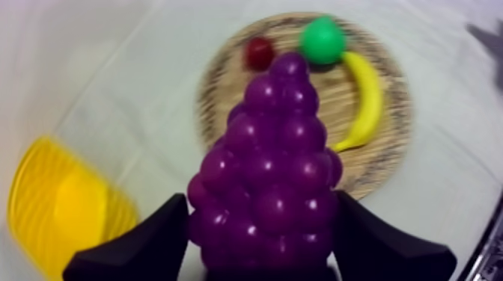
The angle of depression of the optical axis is 70°.
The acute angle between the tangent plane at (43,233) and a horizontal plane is 81°.
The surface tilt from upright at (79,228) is 88°.
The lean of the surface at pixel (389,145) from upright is 85°.
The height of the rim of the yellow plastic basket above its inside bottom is 4.2 inches.
